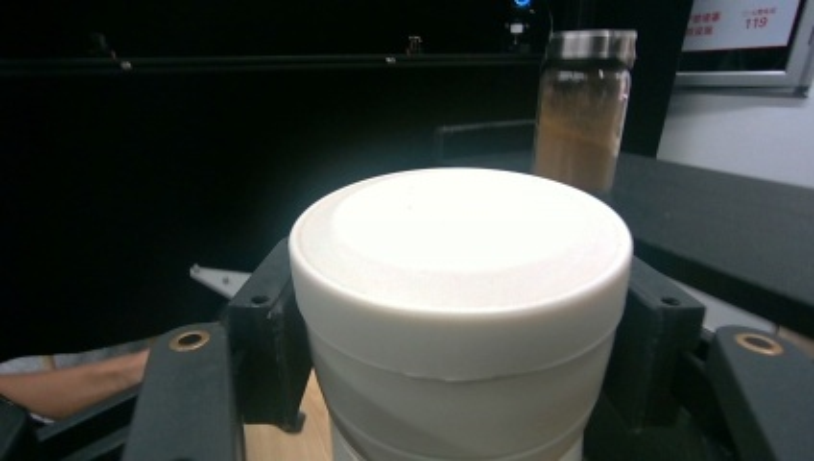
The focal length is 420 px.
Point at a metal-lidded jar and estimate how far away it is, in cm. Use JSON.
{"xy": [588, 54], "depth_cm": 26.4}
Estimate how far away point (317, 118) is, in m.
1.247
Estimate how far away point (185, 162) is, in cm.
116.0
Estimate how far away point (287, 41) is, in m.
1.165
